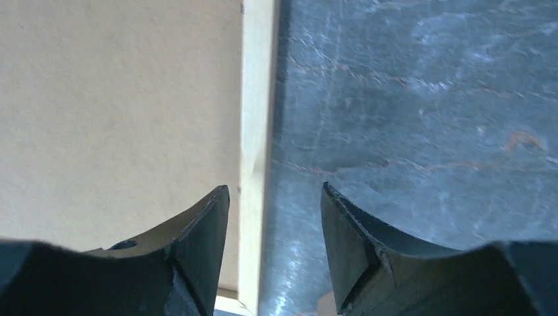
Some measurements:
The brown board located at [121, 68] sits 12.1 centimeters from the gripper's fingertips.
